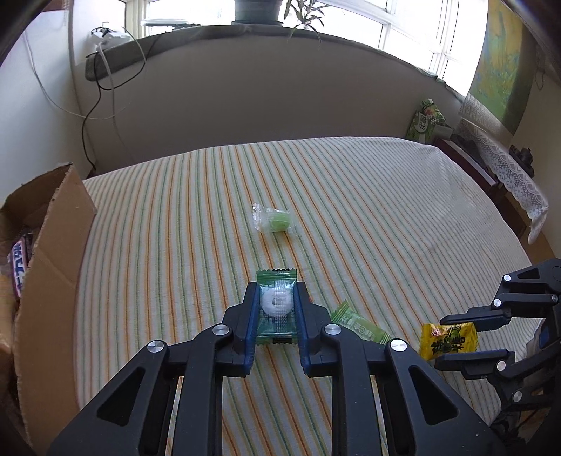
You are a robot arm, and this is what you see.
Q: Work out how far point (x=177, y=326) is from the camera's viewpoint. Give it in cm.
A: Approximately 12.0cm.
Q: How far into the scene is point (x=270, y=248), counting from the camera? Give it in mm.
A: Approximately 166mm.
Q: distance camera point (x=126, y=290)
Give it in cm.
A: Approximately 12.8cm.
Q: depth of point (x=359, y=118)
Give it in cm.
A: Approximately 63.5cm.
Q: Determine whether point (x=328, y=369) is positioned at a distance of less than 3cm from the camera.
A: No.
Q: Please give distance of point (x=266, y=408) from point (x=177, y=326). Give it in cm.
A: Approximately 7.5cm.
